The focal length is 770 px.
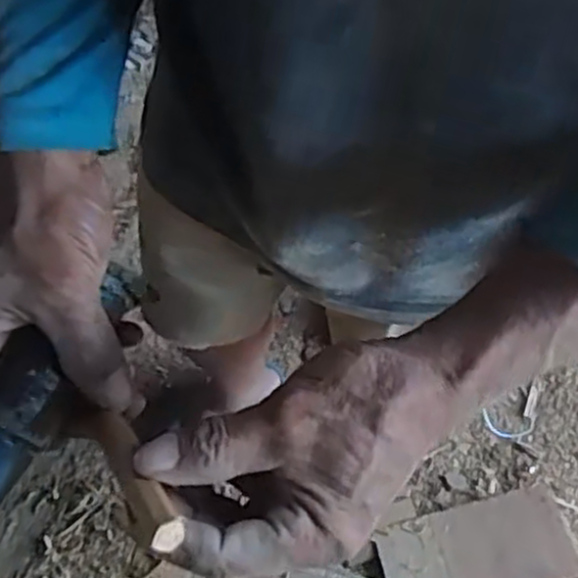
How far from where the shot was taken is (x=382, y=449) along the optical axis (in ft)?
1.00

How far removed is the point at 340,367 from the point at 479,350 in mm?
58

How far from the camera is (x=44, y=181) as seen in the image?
1.174 feet

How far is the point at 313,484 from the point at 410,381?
0.184ft

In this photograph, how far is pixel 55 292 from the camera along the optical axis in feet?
1.17

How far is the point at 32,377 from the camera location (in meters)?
0.37

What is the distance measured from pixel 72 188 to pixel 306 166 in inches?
4.37

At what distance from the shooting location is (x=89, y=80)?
0.38 meters

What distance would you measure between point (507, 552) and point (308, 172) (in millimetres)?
893

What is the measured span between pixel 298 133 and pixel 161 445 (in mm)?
152

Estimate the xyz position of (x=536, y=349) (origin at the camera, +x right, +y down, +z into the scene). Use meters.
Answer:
(0.103, 0.025, 0.311)

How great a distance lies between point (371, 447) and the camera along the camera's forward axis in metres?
0.30

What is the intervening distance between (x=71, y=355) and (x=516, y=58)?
0.766ft

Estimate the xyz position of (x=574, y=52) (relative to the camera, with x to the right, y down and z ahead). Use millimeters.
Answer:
(102, -84, 265)

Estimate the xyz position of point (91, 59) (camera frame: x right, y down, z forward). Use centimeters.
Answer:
(-9.2, -10.9, 37.0)

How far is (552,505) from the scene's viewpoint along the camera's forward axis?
3.696 feet

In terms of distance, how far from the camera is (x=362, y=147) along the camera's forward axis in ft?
1.18

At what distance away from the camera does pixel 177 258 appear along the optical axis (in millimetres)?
675
